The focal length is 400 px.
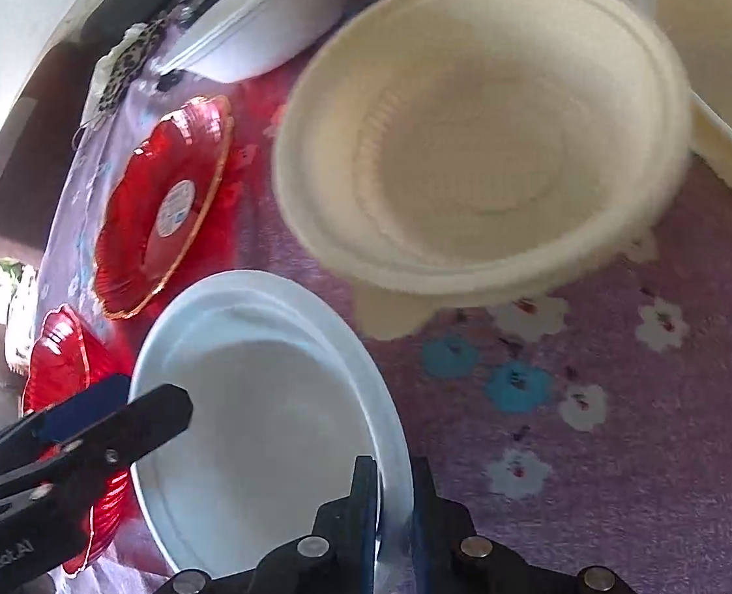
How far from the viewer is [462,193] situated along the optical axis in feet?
0.501

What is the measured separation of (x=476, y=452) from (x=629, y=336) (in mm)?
67

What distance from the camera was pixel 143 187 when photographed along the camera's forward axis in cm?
28.2

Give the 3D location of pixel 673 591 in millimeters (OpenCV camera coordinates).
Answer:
(103, 92, 75)

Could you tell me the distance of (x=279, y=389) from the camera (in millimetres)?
153

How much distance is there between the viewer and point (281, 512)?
0.142 meters

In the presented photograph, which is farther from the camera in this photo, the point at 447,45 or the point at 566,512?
the point at 447,45

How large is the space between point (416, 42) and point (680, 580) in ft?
0.766

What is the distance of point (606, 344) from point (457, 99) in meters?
0.122

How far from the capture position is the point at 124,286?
24.8cm

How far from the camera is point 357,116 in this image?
16.5 centimetres

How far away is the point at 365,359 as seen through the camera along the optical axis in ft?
0.327

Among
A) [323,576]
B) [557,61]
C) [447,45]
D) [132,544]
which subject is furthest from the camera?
[132,544]

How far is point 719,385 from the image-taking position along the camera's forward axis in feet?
0.295

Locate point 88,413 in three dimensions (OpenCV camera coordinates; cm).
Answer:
(-14.0, 5.1, 15.9)

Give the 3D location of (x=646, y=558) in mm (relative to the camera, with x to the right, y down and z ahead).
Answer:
(92, 81, 85)

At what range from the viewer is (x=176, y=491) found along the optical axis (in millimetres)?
146

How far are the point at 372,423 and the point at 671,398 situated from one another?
3.81 inches

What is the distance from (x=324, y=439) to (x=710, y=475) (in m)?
0.141

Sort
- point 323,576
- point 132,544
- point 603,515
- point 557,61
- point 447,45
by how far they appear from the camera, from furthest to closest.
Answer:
point 132,544 → point 447,45 → point 557,61 → point 603,515 → point 323,576

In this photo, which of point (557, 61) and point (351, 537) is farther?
point (557, 61)

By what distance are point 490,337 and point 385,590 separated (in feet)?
0.295

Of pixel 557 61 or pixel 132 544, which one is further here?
pixel 132 544
